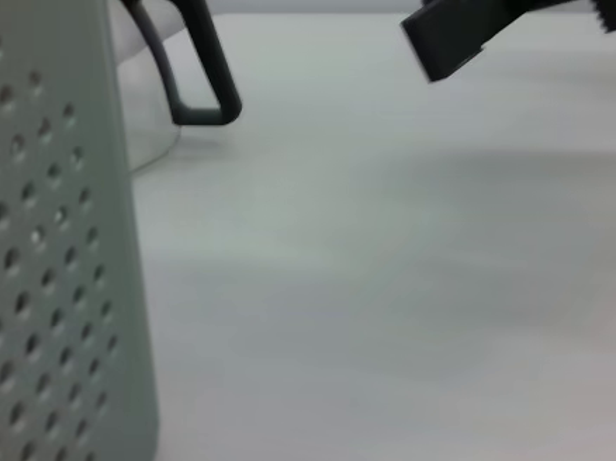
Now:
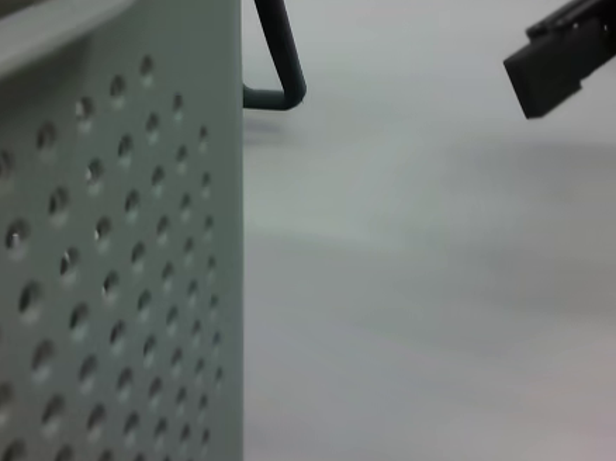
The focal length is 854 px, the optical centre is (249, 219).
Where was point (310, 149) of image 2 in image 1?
[250, 161]
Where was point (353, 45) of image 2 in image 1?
[299, 67]
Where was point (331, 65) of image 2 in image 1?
[276, 85]
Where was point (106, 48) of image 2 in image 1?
out of view
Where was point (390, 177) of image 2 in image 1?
[323, 182]
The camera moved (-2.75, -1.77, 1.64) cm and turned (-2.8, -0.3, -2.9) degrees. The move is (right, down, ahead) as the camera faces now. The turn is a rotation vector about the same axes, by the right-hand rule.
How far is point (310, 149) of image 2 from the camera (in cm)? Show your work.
Match in image 1: (250, 161)
Lens distortion: small
Corrected for the turn = (250, 161) rotated by (2.8, 0.3, 2.9) degrees = (258, 119)
Shift in x = 258 - 310 = -52 px
Pixels from centre = 258 - 249 = 9 px
Depth = (focal length * move right - pixels from centre * move ahead) / shift = (854 * (-2.75) - 9 * 1.64) / (-52) = (-2348.5 - 14.76) / (-52) = -2363.26 / (-52) = 45.4 cm
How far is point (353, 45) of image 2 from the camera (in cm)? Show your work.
Match in image 1: (299, 67)
Lens distortion: small
Corrected for the turn = (299, 67) rotated by (2.8, 0.3, 2.9) degrees = (313, 26)
Shift in x = 313 - 353 = -40 px
Pixels from centre = 313 - 249 = 64 px
Depth = (focal length * move right - pixels from centre * move ahead) / shift = (854 * (-2.75) - 64 * 1.64) / (-40) = (-2348.5 - 104.96) / (-40) = -2453.46 / (-40) = 61.3 cm
